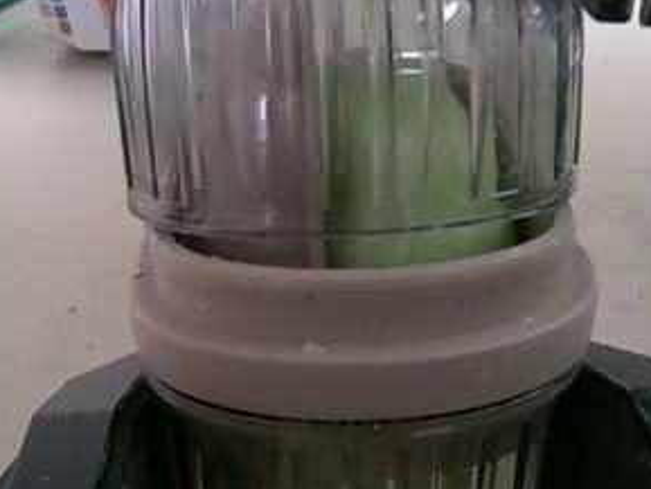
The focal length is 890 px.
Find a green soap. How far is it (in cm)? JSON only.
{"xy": [429, 212], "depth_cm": 6.9}
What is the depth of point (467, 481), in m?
0.07
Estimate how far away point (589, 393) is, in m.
0.08
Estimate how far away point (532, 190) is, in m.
0.07
